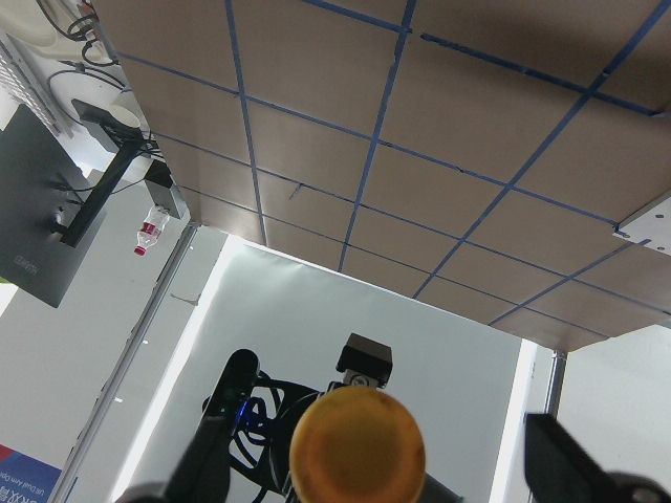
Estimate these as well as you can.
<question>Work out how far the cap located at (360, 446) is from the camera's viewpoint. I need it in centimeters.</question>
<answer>Estimated at 15.9 centimeters.</answer>
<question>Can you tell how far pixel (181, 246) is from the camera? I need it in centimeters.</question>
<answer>Looks like 146.5 centimeters.</answer>
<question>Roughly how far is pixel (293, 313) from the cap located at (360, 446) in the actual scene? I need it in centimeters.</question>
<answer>221.0 centimeters</answer>
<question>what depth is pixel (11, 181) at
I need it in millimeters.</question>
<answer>I'd estimate 1023 millimeters.</answer>
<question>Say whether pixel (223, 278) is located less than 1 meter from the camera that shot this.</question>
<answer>No.</answer>
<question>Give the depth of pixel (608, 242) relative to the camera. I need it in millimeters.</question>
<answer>Around 870 millimeters.</answer>
